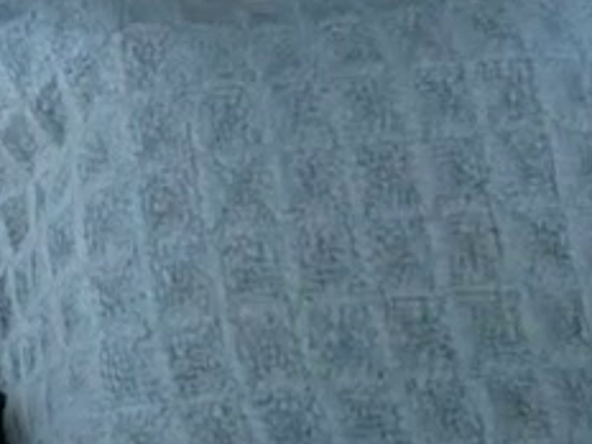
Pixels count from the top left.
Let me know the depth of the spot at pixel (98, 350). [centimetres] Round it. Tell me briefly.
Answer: Its depth is about 9 cm.
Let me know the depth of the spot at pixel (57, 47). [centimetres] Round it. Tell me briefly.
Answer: Its depth is about 10 cm.
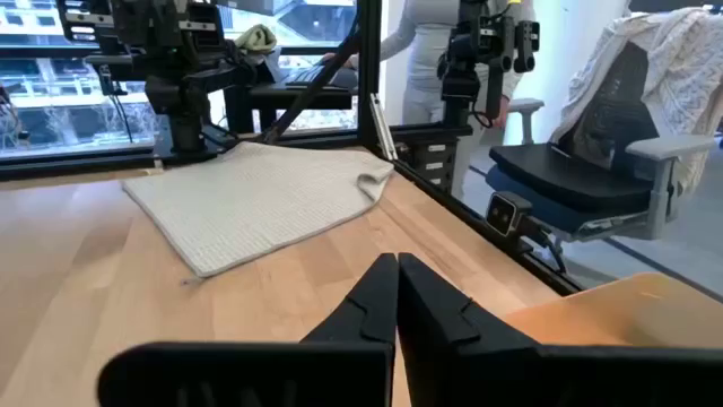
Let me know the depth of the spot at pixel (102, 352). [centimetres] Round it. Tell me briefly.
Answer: Its depth is about 29 cm.
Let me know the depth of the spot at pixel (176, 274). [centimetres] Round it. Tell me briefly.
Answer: Its depth is about 39 cm.
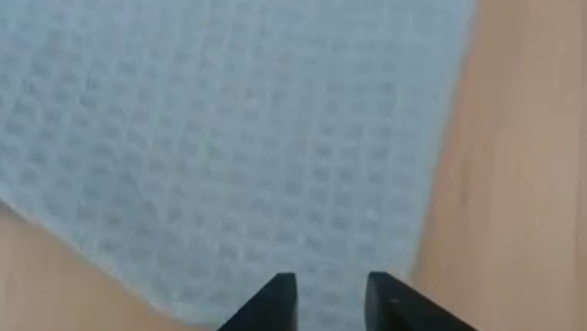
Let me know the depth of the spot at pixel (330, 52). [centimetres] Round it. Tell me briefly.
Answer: Its depth is about 17 cm.
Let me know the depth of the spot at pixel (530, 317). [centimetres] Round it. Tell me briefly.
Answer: Its depth is about 15 cm.
